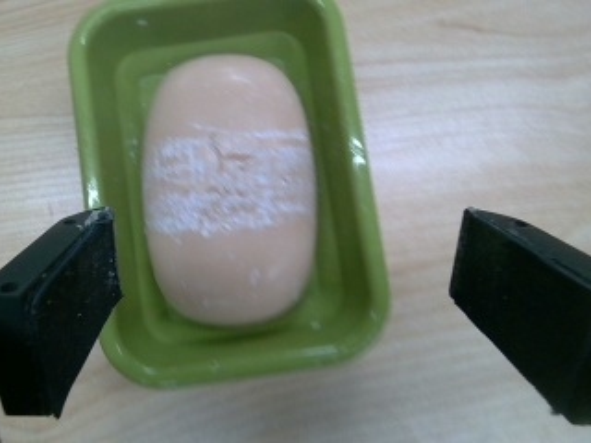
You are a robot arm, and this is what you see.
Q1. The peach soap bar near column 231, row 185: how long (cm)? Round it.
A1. 9 centimetres

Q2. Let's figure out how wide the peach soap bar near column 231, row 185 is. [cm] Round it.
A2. 6 centimetres

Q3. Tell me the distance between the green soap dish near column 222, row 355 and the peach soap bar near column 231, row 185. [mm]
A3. 55 millimetres

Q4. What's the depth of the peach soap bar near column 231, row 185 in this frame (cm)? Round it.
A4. 12 centimetres

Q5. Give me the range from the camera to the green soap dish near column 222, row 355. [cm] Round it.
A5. 13 centimetres

